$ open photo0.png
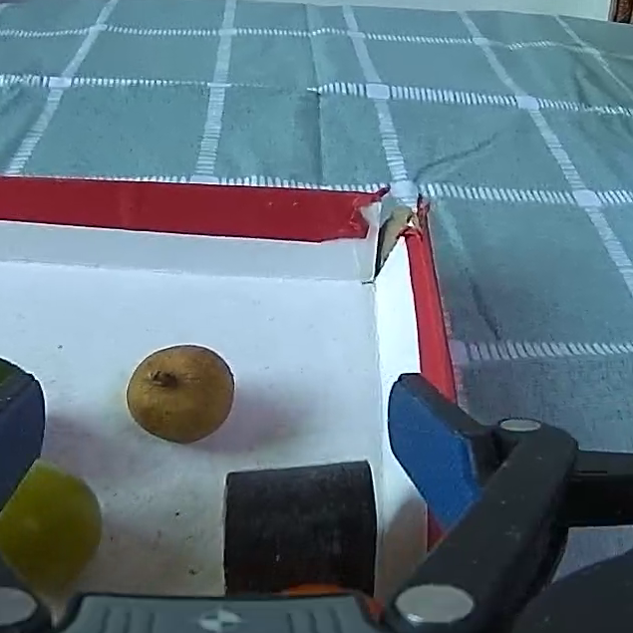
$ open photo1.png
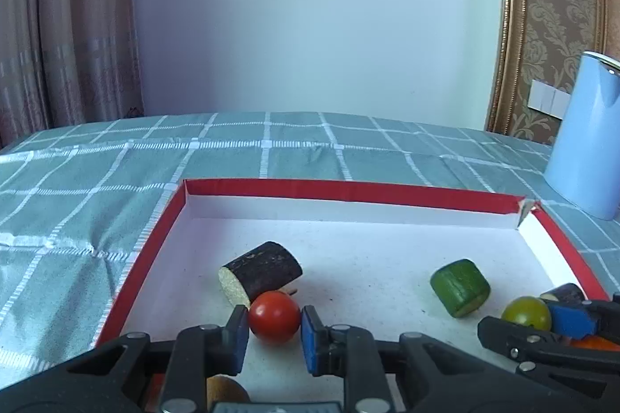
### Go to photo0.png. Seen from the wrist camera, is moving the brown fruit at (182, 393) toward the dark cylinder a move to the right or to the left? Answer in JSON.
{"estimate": "right"}

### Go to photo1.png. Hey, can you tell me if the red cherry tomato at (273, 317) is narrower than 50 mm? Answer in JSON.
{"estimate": true}

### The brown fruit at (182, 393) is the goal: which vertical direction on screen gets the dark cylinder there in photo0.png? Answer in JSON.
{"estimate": "up"}

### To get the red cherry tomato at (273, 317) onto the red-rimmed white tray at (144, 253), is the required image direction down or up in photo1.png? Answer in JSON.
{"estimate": "up"}

